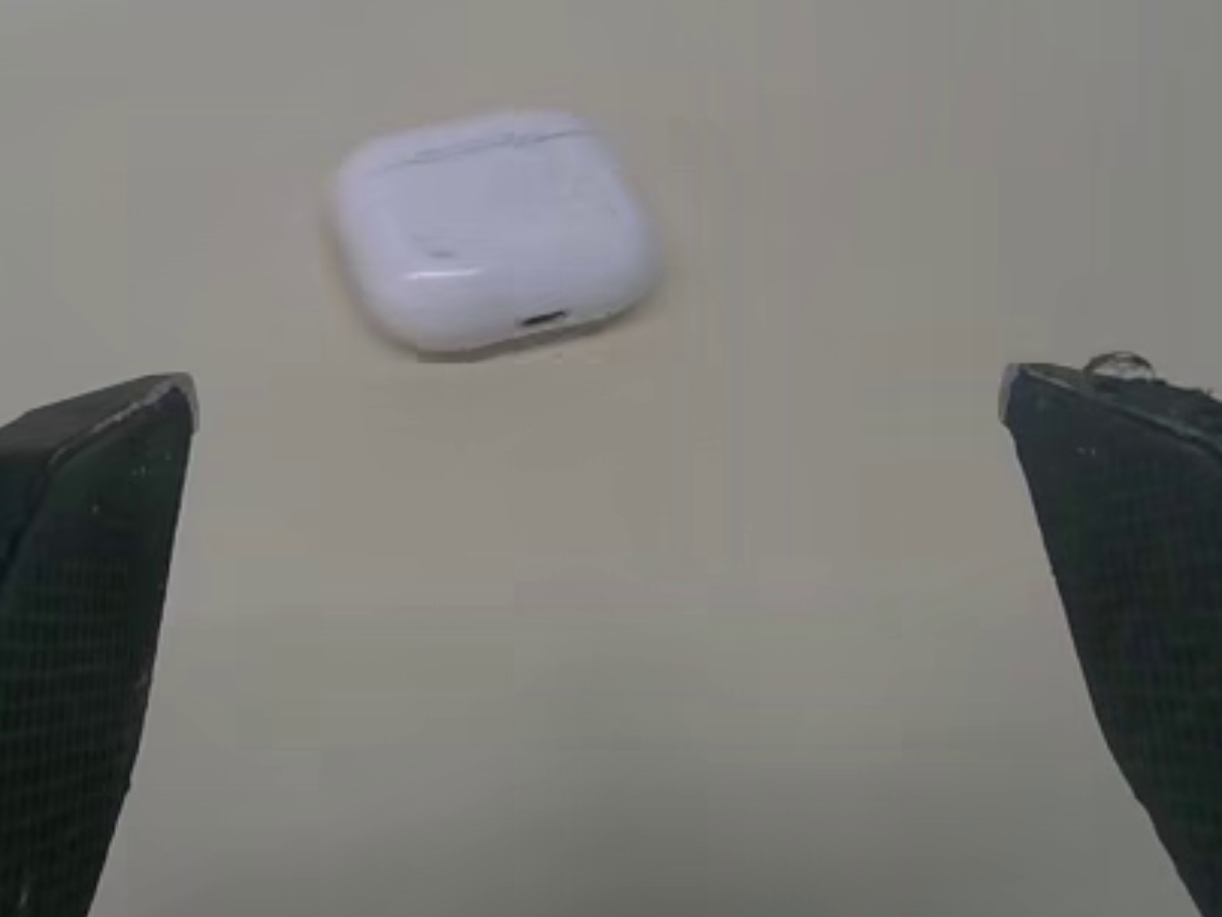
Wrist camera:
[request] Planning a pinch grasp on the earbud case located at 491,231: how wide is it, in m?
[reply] It measures about 0.053 m.
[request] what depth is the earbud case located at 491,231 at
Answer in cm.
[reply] It's 20.8 cm away.
